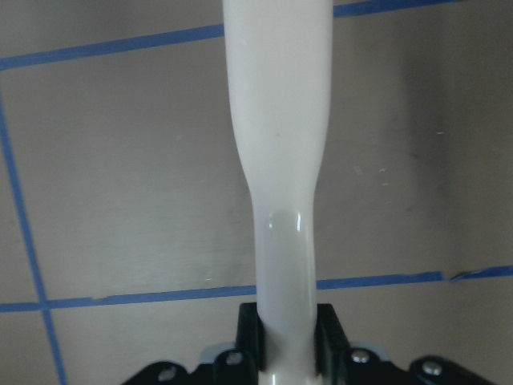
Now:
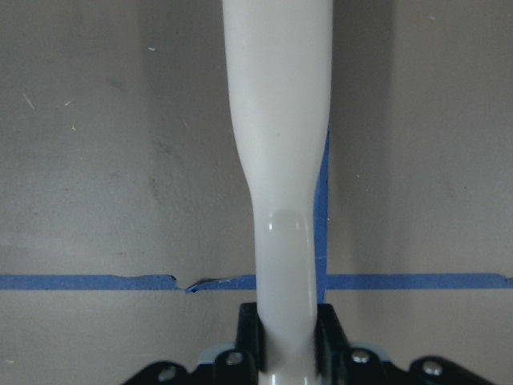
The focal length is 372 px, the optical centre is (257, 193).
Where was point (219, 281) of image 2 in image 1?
[473, 273]
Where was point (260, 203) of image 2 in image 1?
moved
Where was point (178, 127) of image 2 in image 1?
[452, 177]
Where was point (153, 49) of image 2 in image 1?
[439, 133]
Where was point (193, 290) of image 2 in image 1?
[455, 280]
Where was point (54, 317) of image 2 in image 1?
[359, 304]
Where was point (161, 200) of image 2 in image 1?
[438, 223]
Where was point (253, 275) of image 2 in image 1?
[496, 267]
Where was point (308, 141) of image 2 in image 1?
moved
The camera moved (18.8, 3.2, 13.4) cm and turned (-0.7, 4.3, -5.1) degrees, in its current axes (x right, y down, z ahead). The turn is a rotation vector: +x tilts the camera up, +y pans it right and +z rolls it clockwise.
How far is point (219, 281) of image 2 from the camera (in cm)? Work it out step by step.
Match in image 1: (473, 273)
Lens distortion: small
Corrected for the turn = (473, 273) rotated by (0.7, -4.3, 5.1) degrees = (429, 282)
Disparity in x = 429 − 219 = 210 px
Pixels from centre = 429 − 257 = 172 px
Depth = (focal length × move right − pixels from centre × move ahead) / disparity = (372 × 18.8 − 172 × 13.4) / 210 = (6993.6 − 2304.8) / 210 = 4688.8 / 210 = 22.3 cm
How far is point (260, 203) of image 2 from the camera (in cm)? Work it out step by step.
Match in image 1: it moved, so can't triangulate
Estimated depth ≈ 15.0 cm
